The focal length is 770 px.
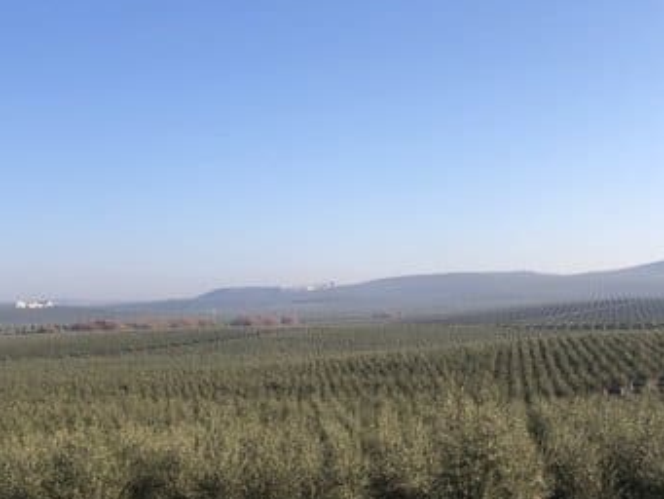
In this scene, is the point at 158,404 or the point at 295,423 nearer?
the point at 295,423

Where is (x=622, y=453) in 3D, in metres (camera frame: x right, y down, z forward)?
(10.09, 7.20, 27.49)

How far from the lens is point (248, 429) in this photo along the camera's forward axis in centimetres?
3796

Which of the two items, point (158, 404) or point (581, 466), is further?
point (158, 404)

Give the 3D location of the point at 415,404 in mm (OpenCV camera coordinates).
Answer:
(6276, 11913, 58808)

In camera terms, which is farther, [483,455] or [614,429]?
[614,429]

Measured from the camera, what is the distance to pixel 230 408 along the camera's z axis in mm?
57763

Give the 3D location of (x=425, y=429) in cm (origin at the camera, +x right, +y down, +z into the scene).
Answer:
(381, 751, 3187)

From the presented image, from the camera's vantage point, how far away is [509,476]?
21.7 meters

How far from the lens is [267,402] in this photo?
64.9 meters

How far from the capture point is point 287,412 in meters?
57.3

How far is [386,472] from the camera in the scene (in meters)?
25.0

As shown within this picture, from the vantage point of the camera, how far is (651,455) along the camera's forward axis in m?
26.1

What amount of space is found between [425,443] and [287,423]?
763 inches

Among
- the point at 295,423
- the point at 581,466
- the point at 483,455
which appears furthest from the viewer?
the point at 295,423

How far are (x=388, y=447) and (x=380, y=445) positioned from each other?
58.6 inches

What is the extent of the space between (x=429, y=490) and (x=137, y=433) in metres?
16.1

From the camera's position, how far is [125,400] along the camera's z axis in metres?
70.7

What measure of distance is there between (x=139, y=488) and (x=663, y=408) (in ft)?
80.8

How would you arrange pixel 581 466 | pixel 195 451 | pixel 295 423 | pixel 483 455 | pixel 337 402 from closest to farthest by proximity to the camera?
pixel 483 455 < pixel 581 466 < pixel 195 451 < pixel 295 423 < pixel 337 402

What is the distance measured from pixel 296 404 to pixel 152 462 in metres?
33.8

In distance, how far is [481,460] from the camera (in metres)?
21.8

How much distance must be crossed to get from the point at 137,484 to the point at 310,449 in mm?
6795
